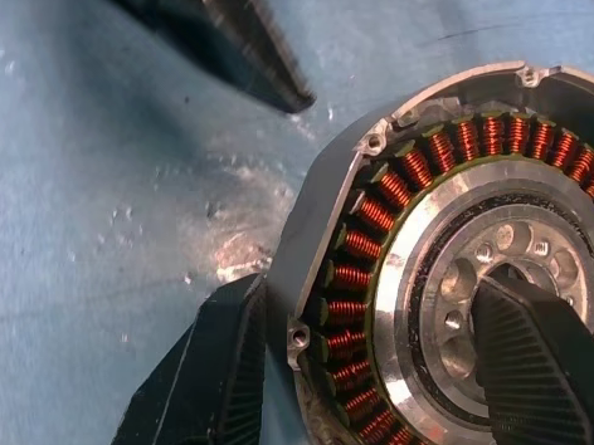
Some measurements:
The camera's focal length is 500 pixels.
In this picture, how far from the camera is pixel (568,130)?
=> Around 110 mm.
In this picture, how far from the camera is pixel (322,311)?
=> Around 93 mm.
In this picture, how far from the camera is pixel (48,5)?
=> Around 121 mm.
